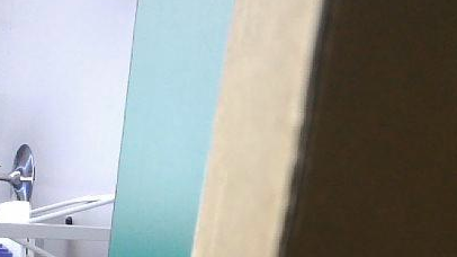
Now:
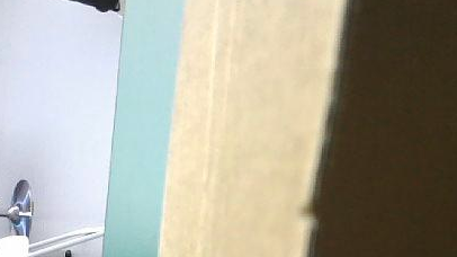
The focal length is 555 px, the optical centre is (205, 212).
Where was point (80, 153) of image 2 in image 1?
[83, 121]
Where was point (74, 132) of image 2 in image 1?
[78, 99]
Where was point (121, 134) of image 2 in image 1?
[134, 108]
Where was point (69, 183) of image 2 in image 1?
[71, 150]
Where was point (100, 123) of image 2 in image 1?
[105, 91]
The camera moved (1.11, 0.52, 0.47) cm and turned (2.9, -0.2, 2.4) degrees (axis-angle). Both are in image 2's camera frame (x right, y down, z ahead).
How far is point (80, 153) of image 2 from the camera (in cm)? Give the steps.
Same point in image 1: (83, 121)
Lens distortion: small
With the camera's turn undone = (83, 121) rotated by (-2.9, 0.2, -2.4) degrees = (83, 155)
Parallax in x = 83 - 80 = 3 px, too small to triangulate
Depth ~ 269.2 cm
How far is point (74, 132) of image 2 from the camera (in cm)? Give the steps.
Same point in image 1: (78, 99)
Lens distortion: small
With the camera's turn undone = (78, 99) rotated by (-2.9, 0.2, -2.4) degrees = (77, 133)
Parallax in x = 77 - 74 = 3 px, too small to triangulate
Depth ~ 275.5 cm
